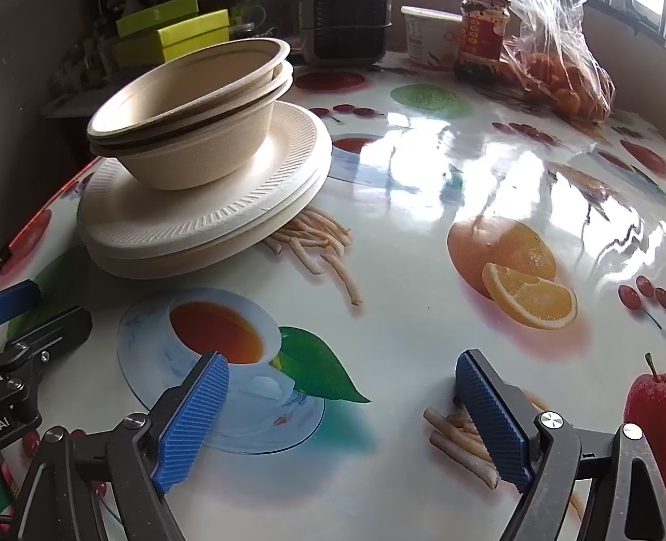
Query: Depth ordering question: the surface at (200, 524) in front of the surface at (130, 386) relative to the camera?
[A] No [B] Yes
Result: B
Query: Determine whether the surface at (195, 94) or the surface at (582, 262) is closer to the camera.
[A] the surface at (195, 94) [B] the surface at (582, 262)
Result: B
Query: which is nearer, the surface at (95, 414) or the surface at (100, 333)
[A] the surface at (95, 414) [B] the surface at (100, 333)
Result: A
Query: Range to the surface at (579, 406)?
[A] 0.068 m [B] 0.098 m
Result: B
